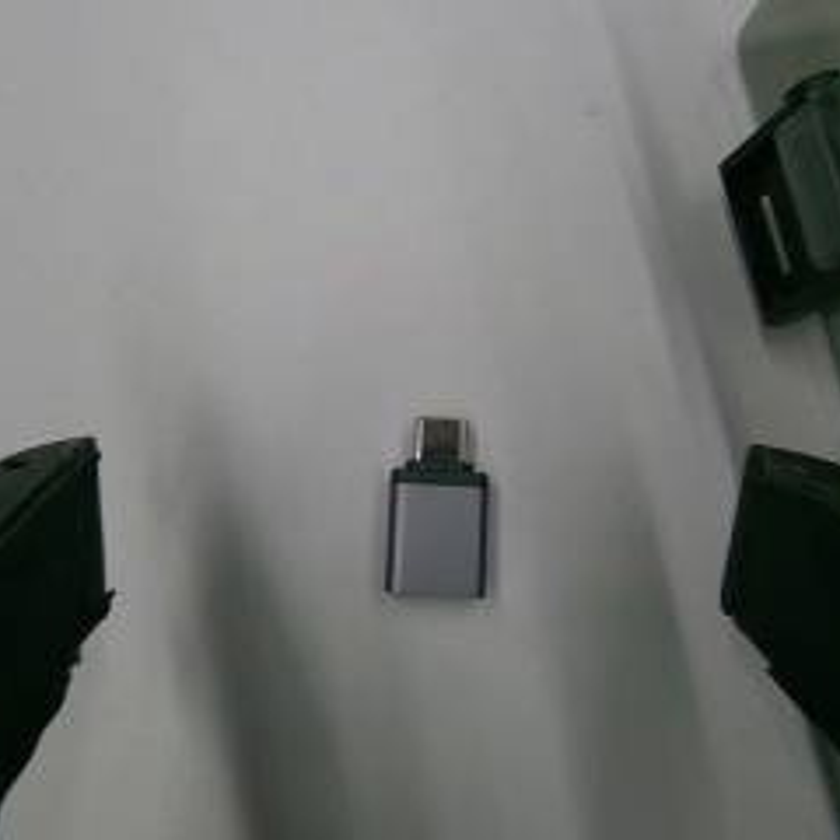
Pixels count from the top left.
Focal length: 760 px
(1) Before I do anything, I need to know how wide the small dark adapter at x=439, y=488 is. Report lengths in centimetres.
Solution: 1.4 cm
